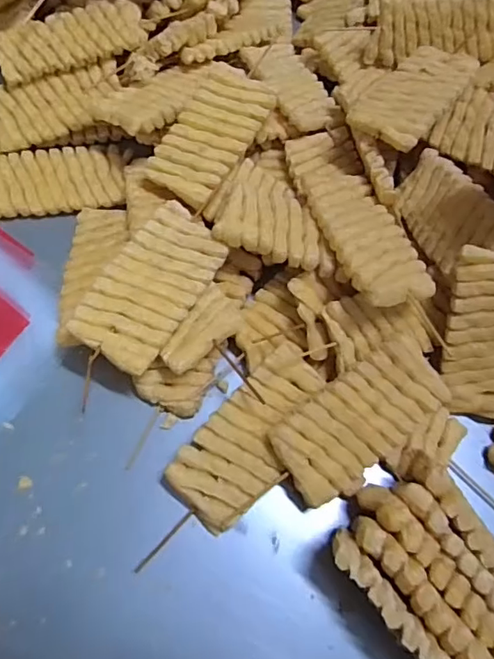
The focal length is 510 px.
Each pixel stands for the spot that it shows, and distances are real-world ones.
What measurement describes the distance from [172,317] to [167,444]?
0.371ft

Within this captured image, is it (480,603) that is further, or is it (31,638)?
(31,638)

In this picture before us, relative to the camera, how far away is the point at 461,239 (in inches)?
18.25

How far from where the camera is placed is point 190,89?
532mm

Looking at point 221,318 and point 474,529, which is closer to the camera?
point 474,529

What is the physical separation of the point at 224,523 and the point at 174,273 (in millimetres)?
211

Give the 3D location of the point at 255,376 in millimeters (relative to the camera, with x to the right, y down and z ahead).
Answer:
(8, 37, 458)

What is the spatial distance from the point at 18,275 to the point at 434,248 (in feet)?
1.348

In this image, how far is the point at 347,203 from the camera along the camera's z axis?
1.575 ft

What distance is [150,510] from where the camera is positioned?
46.1cm

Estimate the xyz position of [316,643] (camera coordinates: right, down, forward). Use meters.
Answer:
(0.055, 0.238, 0.441)

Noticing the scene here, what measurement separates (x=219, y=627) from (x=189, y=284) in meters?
0.271

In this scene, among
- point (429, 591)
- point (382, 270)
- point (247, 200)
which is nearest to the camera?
point (429, 591)

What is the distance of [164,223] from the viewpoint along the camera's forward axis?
47.2cm

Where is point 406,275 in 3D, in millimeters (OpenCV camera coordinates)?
(137, -48, 430)

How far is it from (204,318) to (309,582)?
0.231 meters

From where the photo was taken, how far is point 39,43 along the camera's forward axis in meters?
0.538

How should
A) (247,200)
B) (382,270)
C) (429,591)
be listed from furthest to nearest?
(247,200) > (382,270) > (429,591)

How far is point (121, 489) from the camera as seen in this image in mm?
467

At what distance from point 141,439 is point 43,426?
8.9cm

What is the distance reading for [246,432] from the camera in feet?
1.497

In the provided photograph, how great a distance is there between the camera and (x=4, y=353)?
1.621ft

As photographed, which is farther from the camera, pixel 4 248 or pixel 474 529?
pixel 4 248
